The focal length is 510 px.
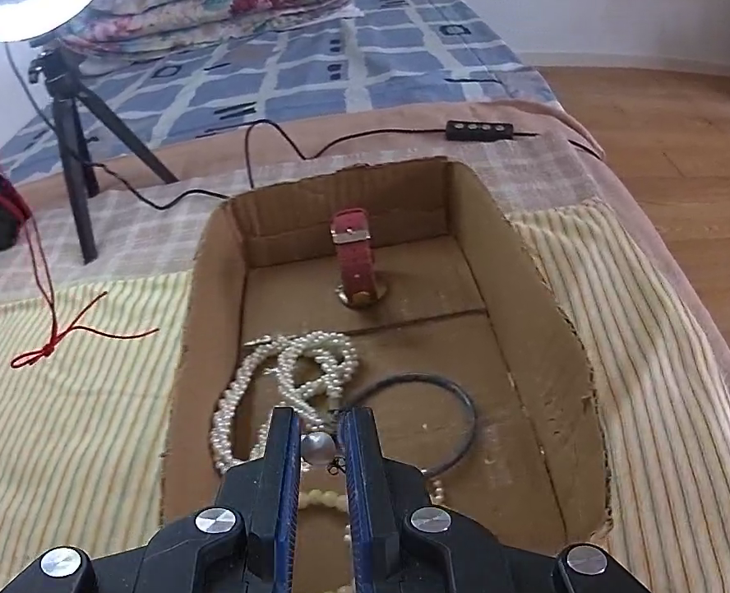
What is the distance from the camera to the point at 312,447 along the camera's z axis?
0.12 m

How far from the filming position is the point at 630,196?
416mm

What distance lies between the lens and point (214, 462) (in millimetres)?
223

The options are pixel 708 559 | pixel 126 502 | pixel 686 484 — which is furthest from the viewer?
pixel 126 502

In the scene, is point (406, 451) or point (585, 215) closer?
point (406, 451)

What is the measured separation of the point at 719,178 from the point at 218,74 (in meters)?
1.12

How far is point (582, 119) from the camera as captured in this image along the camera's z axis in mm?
1209

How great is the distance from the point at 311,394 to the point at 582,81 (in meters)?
1.54

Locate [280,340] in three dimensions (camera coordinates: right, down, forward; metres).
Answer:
(-0.050, 0.026, 0.298)

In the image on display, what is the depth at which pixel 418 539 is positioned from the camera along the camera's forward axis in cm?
7.2

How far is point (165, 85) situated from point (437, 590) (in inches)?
36.99

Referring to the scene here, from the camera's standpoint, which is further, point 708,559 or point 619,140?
point 619,140

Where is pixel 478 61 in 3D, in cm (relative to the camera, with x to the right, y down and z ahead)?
(18.2, -36.5, 71.9)

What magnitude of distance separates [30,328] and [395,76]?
1.876 feet

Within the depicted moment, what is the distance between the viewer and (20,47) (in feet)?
2.78

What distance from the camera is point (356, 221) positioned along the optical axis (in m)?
0.29

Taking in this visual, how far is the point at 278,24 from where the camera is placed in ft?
3.31

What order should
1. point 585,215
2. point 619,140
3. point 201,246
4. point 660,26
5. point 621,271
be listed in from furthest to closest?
point 660,26
point 619,140
point 585,215
point 621,271
point 201,246

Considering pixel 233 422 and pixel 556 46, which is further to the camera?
pixel 556 46

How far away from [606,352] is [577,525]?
118 millimetres

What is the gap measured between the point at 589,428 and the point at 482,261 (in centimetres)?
14.3

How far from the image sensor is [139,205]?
468mm

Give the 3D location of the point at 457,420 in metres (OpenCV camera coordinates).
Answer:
(0.048, 0.063, 0.250)
